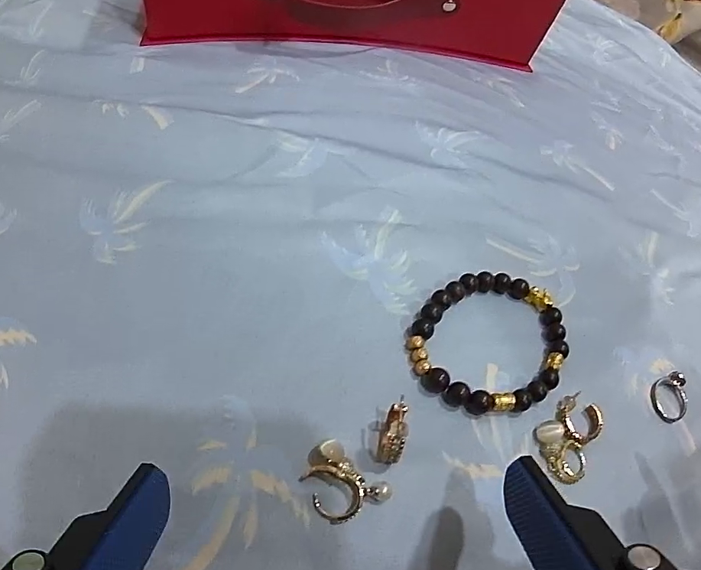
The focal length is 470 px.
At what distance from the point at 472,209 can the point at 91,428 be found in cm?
18.5

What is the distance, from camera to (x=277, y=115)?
0.24 m

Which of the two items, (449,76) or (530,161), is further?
(449,76)

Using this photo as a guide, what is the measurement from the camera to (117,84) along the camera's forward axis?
0.824 ft

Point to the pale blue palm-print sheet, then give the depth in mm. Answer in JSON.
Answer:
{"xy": [258, 219], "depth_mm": 190}

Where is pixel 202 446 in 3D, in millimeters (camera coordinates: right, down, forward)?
(-43, 47, 127)

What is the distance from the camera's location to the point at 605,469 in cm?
14.3

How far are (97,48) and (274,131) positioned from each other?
0.19m

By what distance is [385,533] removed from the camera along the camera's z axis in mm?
120

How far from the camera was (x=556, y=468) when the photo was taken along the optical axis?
141 mm

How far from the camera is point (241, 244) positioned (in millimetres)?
179

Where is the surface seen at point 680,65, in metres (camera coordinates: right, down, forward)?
(0.472, -0.328, 0.499)

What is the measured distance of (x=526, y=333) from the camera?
17.6 cm

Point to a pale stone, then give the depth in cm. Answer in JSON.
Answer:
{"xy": [332, 451], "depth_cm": 13.0}

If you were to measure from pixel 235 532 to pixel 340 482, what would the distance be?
34mm

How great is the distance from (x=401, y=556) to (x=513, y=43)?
38.9 centimetres

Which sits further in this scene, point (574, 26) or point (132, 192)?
point (574, 26)

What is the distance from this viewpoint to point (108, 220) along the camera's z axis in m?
0.18
